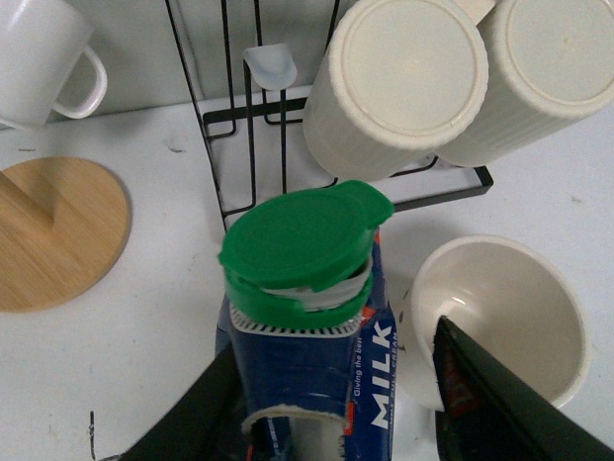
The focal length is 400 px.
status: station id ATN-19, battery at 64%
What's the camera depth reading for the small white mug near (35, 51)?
about 19.0 centimeters
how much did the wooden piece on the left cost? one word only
unknown
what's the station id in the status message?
it's ATN-19
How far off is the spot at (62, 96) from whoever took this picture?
about 22.8 centimeters
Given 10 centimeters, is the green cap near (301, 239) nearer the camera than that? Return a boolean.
true
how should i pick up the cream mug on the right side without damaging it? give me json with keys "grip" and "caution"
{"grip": "hold it gently by the outer sides or the handle", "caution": "it may be breakable, so avoid squeezing hard or knocking it into things nearby"}
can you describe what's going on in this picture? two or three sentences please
a gripper's dark fingers reach in over a white surface, near a container with a green lid and a blue carton. there are several white or cream mugs around, some of them by a black wire rack. a round wooden piece with a peg sits off to the left.
